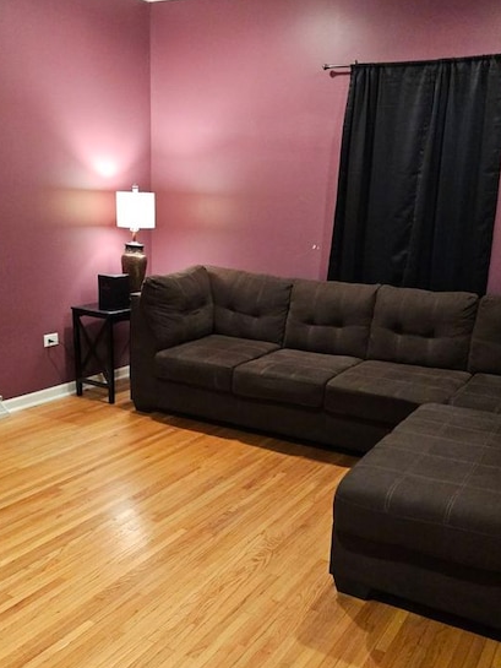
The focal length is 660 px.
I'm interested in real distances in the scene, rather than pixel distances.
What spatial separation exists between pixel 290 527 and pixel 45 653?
1.17 metres

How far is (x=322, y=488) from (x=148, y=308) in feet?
5.40

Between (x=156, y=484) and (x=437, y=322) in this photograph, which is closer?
(x=156, y=484)

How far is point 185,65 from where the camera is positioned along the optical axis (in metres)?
5.00

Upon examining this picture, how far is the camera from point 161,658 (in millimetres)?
1981

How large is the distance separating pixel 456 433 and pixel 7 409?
112 inches

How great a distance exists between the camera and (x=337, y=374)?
3.68 meters

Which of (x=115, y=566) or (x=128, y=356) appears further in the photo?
(x=128, y=356)

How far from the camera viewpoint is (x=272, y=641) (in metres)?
2.07

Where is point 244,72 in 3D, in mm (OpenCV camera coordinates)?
(-42, -1816, 4790)

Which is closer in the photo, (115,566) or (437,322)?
(115,566)

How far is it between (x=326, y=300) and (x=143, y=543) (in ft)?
6.97

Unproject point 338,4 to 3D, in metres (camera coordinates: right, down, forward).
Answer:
(0.56, -2.08, 4.38)

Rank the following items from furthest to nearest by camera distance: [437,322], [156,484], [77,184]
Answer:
[77,184], [437,322], [156,484]

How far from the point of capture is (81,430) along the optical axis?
13.0 feet

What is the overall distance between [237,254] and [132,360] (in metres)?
1.24

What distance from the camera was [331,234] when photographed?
4590 mm

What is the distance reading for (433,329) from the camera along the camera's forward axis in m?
3.91

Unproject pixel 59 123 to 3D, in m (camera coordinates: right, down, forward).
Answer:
(-1.23, -1.35, 4.39)

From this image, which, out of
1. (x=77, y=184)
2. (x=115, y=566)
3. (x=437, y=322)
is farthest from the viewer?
(x=77, y=184)

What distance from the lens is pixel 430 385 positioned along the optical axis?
137 inches

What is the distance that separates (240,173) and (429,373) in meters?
2.12

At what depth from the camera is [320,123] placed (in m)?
4.56
